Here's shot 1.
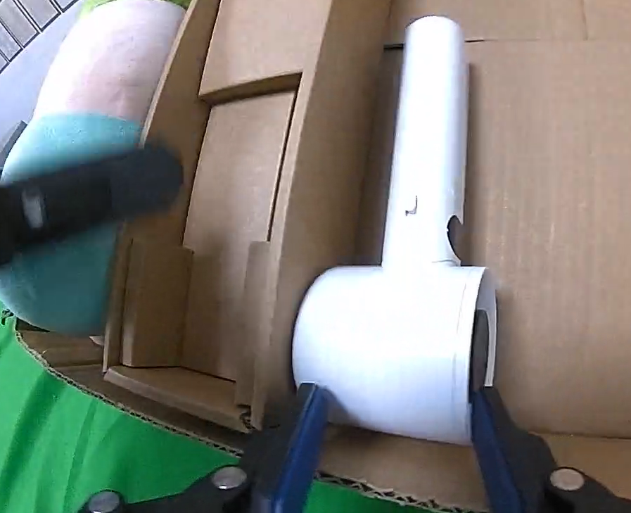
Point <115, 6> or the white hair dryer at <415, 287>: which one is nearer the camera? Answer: white hair dryer at <415, 287>
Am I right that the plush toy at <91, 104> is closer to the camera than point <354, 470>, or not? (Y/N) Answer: N
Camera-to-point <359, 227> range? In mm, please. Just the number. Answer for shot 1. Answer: 166
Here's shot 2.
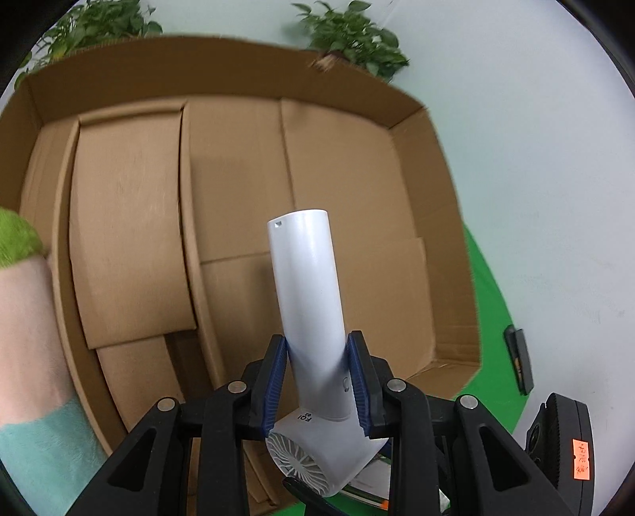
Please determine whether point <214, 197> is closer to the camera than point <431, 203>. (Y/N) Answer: Y
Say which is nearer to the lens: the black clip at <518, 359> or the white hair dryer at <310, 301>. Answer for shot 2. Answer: white hair dryer
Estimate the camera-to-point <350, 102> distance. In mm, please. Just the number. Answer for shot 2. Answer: 232
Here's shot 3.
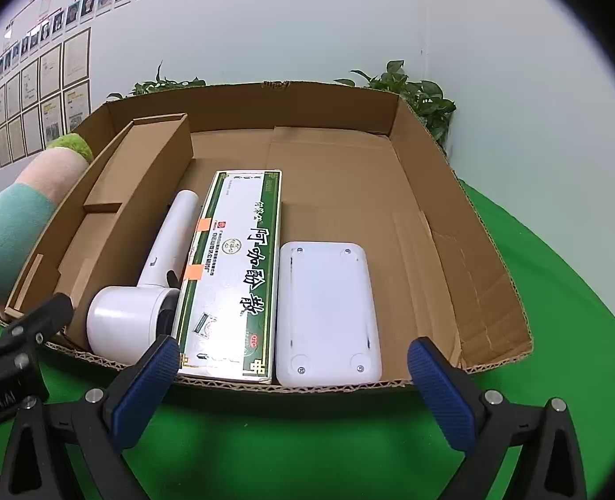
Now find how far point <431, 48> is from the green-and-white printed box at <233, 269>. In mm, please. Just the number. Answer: 1268
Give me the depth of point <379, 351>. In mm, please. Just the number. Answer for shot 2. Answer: 241
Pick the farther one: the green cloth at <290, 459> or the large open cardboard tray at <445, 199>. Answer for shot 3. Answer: large open cardboard tray
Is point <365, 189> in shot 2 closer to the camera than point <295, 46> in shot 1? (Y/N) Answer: N
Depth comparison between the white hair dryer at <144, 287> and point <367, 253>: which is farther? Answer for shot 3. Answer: point <367, 253>
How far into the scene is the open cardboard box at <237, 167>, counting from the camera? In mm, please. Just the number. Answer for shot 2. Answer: 188
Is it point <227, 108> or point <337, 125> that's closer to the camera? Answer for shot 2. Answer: point <227, 108>
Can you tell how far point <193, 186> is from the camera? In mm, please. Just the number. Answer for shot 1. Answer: 189
